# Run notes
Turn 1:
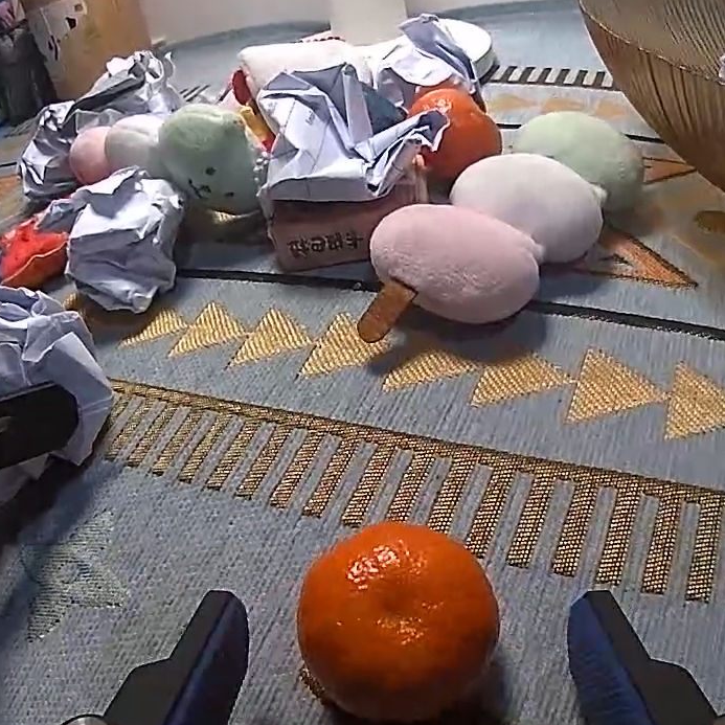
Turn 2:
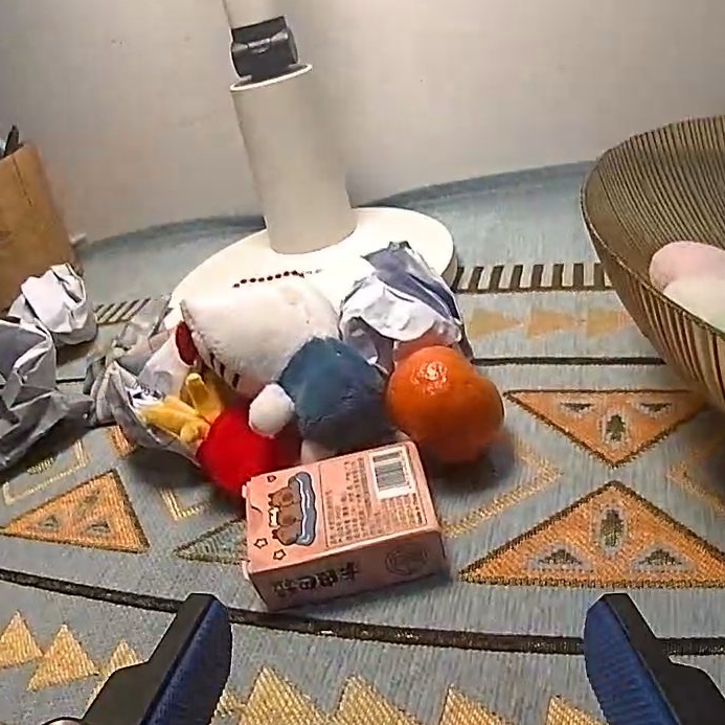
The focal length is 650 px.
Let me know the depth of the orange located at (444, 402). 200mm
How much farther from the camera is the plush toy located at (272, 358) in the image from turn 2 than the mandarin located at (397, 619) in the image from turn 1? 106mm
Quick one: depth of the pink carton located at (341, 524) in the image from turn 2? 184mm
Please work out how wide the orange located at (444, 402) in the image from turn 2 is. 42mm
